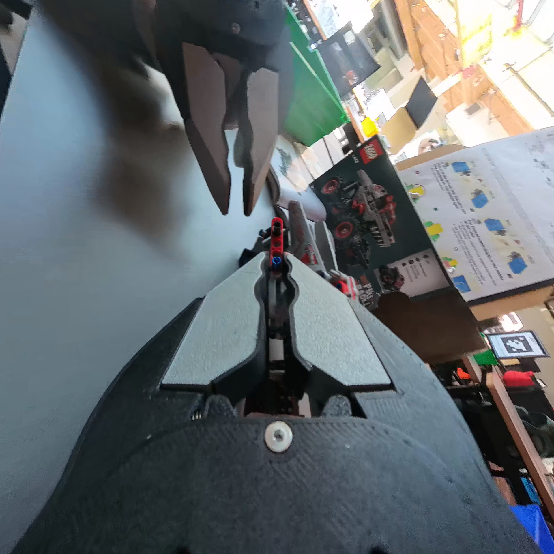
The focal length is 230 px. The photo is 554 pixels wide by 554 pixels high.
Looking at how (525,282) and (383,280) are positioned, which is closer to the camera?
(383,280)

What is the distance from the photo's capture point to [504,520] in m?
0.042

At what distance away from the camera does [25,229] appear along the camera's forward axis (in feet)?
0.397

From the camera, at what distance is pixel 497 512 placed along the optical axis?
4.3cm

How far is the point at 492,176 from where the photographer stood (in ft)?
1.456

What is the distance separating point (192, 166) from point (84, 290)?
0.159m

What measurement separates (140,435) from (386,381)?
0.064 meters

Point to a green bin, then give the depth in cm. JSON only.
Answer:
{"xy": [308, 105], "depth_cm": 43.7}

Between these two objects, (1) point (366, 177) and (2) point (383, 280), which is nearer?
(2) point (383, 280)

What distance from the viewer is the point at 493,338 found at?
2.018 m

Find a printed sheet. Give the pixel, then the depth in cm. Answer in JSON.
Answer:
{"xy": [494, 209], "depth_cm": 42.8}

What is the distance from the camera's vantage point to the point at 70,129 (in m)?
0.158

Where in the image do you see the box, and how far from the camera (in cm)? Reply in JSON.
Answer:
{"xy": [374, 209], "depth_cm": 35.7}

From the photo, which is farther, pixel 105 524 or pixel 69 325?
pixel 69 325

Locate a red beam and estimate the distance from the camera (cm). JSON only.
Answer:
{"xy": [276, 238], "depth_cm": 15.1}

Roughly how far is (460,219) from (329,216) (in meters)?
0.255

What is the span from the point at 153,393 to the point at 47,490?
8.9cm

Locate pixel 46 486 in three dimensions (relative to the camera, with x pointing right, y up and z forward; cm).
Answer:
(-9.4, -8.6, 9.5)

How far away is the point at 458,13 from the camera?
4.629 meters

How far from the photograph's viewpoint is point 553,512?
44.08 inches

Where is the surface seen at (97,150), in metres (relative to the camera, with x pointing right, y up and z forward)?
(-0.129, 0.091, 0.167)

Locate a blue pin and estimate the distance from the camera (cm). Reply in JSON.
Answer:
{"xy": [276, 261], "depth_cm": 13.6}
